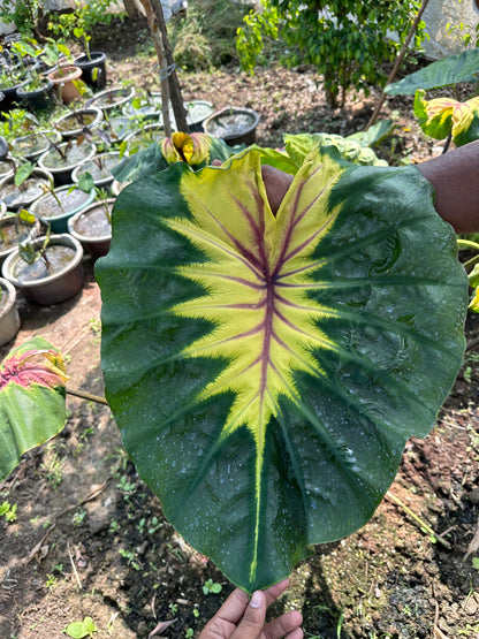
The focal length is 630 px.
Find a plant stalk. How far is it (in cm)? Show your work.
Location: (417, 519)
Opposite edges: (387, 492), (449, 548)
Size in pixels = √((449 − 387)² + (548 − 492)²) = 84 px
True size ≈ 15.9 cm
Depth = focal length × true size ÷ size in pixels = 630 × 15.9 ÷ 84 = 119.2 cm
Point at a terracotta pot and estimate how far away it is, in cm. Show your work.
Location: (92, 228)
Opposite edges: (93, 203), (94, 258)
Size in pixels = √((94 − 93)² + (258 − 203)²) = 55 px
True size ≈ 18.6 cm
Depth = focal length × true size ÷ size in pixels = 630 × 18.6 ÷ 55 = 213.1 cm
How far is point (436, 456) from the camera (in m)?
1.255
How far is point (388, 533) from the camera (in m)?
1.162
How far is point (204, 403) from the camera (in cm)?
75.6
